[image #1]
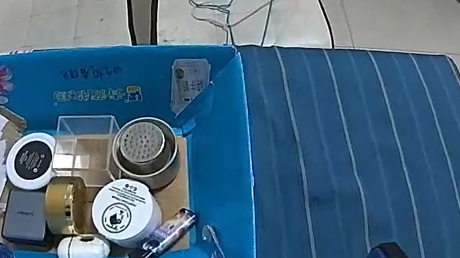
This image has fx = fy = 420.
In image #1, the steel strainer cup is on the left.
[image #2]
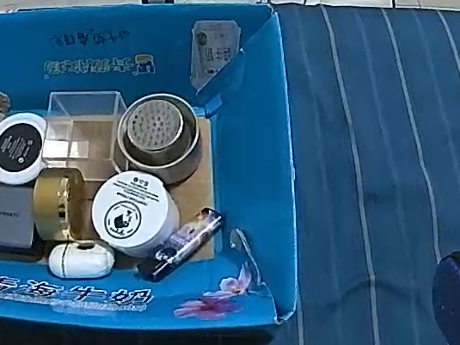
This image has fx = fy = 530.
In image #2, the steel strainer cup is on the left.
